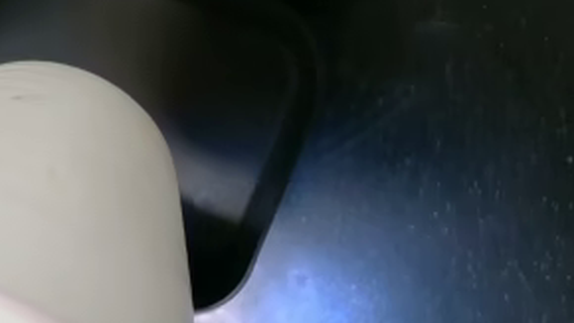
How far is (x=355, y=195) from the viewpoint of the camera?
0.209 metres

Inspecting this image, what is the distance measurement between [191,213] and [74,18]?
7.4 centimetres

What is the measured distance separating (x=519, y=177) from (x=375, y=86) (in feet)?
0.167

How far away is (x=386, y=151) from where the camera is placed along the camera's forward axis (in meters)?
0.207

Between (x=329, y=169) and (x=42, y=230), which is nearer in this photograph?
(x=42, y=230)

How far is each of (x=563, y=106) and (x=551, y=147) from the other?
13mm

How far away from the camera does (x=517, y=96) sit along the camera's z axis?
0.202 metres

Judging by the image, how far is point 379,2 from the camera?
199 millimetres

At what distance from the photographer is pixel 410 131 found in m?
0.205

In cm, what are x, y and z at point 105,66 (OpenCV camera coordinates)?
(-5.9, -3.1, 20.5)

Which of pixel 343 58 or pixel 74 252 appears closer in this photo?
pixel 74 252

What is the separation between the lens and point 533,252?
0.210 m

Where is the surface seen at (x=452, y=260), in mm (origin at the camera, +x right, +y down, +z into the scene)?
(50, 31, 212)

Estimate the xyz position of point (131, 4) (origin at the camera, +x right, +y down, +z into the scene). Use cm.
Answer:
(-5.0, -5.0, 20.1)

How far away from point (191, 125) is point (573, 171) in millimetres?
115

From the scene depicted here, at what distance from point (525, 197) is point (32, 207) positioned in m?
0.169

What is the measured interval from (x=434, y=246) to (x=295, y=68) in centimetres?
7.0

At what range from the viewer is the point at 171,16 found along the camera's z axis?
0.202 meters

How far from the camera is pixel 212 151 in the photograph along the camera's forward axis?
0.209 metres

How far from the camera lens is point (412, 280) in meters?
0.213

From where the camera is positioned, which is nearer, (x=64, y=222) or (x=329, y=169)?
(x=64, y=222)
